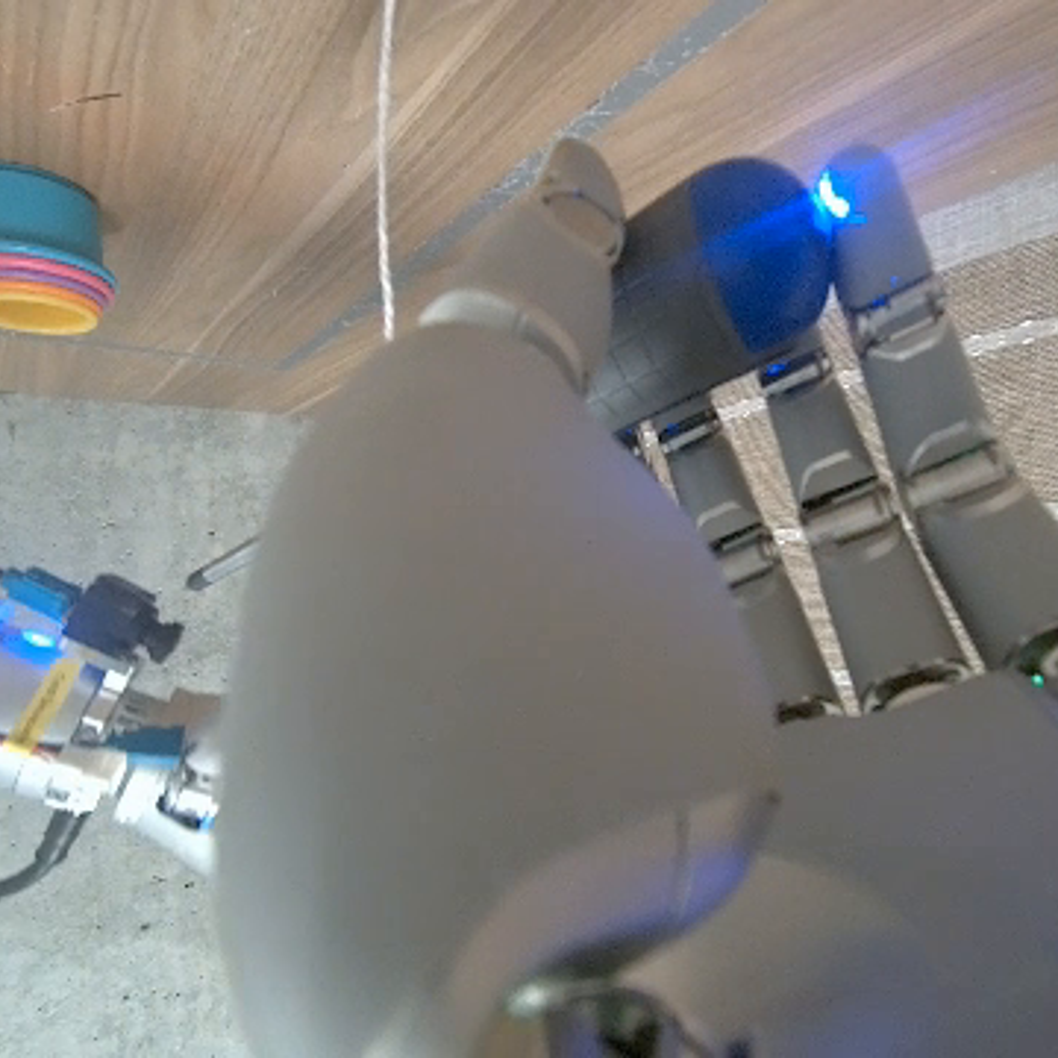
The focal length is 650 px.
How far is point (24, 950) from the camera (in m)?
0.72
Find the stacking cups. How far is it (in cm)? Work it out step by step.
Pixel: (27, 251)
Edges: (16, 331), (47, 173)
Apparent size = sqrt((47 - 16)**2 + (331 - 173)**2) = 161 px
Physical size ~ 8.3 cm
Depth = focal length * physical size / apparent size = 650 * 8.3 / 161 = 33.5 cm
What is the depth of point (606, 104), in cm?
32.2
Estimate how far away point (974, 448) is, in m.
0.10
